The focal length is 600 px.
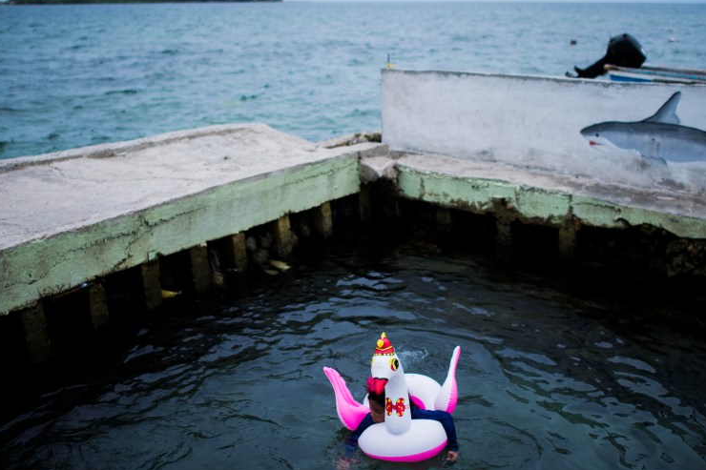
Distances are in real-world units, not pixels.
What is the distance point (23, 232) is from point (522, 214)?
20.5 ft

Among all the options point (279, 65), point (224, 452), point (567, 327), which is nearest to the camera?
point (224, 452)

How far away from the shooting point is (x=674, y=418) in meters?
5.49

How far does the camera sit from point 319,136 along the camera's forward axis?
21043mm

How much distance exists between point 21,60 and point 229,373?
44775mm

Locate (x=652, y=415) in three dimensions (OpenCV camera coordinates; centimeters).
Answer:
(285, 172, 557)

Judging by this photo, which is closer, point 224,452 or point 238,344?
point 224,452

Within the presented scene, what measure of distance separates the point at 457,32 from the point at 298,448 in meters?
75.3

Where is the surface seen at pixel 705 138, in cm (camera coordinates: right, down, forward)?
(462, -126, 756)

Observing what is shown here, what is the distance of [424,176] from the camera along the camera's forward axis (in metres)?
9.48

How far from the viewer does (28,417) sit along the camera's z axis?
20.0 feet

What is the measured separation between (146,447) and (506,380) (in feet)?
11.6

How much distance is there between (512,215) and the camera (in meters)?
8.68

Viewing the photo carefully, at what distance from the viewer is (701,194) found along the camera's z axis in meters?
7.78

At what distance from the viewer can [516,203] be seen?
28.2ft

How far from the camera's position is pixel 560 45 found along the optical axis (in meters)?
58.7

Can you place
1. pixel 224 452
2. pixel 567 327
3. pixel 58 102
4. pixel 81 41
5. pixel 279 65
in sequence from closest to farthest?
pixel 224 452, pixel 567 327, pixel 58 102, pixel 279 65, pixel 81 41

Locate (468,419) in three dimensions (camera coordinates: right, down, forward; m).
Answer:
(1.11, 1.76, 5.68)

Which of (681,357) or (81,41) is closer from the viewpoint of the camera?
(681,357)

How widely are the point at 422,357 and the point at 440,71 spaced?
4.98 meters

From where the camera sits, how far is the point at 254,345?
7.18 m

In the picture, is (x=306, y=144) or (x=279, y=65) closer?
(x=306, y=144)

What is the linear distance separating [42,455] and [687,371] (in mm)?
6331
